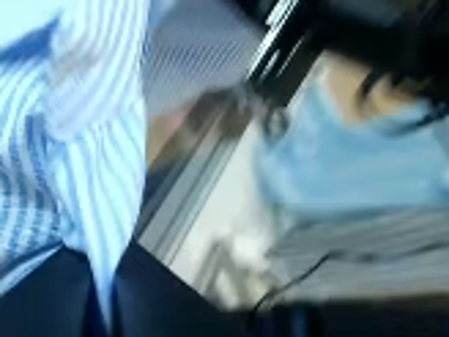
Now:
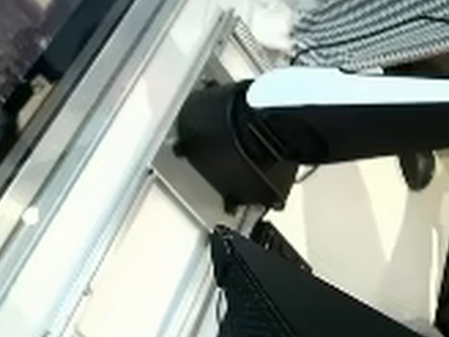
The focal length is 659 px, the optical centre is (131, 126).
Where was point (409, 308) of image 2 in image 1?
out of view
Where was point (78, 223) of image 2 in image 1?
out of view
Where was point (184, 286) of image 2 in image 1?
out of view
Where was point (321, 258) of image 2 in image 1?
out of view
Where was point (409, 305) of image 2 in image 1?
out of view
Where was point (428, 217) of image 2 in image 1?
out of view
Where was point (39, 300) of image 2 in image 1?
out of view
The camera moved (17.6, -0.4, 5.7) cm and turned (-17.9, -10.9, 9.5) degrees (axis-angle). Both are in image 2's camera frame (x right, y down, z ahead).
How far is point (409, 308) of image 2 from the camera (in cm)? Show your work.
In image 1: out of view, so can't triangulate
Depth by eye ≈ 101.1 cm
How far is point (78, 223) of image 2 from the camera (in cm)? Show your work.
In image 1: out of view, so can't triangulate
Depth by eye ≈ 63.3 cm
